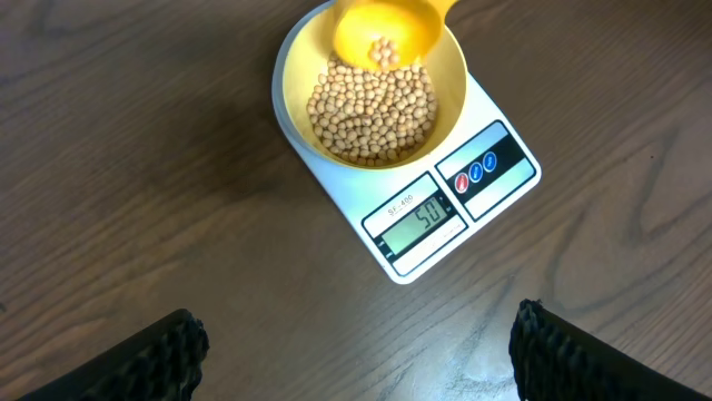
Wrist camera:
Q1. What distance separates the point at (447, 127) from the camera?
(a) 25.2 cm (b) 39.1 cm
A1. (a)

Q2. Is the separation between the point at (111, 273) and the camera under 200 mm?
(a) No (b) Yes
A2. (a)

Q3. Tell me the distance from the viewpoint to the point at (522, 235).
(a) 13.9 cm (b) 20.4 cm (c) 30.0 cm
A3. (c)

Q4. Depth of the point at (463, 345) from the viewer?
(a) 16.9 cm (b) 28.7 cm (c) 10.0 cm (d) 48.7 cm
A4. (b)

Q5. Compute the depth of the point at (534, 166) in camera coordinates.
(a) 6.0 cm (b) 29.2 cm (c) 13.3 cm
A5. (b)

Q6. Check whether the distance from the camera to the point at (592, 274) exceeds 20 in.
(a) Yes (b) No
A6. (b)

